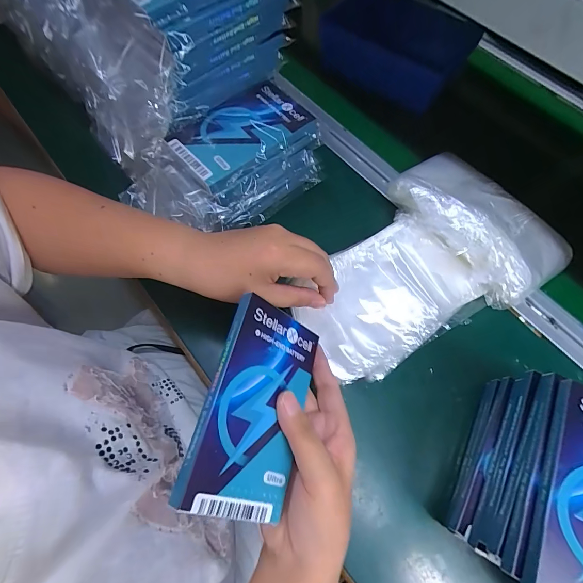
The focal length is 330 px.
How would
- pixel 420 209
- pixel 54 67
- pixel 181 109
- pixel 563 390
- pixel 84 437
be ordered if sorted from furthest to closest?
pixel 54 67, pixel 420 209, pixel 181 109, pixel 563 390, pixel 84 437

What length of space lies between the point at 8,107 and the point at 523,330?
1653mm

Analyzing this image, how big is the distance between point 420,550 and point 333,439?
0.448 feet

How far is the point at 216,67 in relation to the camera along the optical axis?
0.300m

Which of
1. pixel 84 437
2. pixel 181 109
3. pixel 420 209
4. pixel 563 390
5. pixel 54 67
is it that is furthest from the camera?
pixel 54 67

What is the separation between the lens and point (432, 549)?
271mm

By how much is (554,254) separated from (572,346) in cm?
9.9

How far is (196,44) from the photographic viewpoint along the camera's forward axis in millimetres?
268

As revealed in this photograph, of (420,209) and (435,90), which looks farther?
(435,90)

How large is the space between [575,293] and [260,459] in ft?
1.338

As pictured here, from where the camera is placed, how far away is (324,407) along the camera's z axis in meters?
0.256

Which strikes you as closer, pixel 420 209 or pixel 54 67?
pixel 420 209

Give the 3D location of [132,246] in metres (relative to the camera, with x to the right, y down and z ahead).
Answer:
(-0.124, -0.035, 0.256)

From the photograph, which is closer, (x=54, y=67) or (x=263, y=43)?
(x=263, y=43)

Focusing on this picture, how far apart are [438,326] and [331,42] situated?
0.383m

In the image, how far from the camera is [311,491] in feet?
0.665

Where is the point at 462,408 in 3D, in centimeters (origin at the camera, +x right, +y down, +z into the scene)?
(16.3, 11.2, 31.3)

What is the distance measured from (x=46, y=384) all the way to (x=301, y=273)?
0.180 m

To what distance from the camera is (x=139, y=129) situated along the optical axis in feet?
0.998

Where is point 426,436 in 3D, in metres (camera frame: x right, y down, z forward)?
(0.125, 0.134, 0.303)

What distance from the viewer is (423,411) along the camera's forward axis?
1.026ft

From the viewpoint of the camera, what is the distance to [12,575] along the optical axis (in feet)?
0.451

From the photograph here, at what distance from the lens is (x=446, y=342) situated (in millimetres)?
340
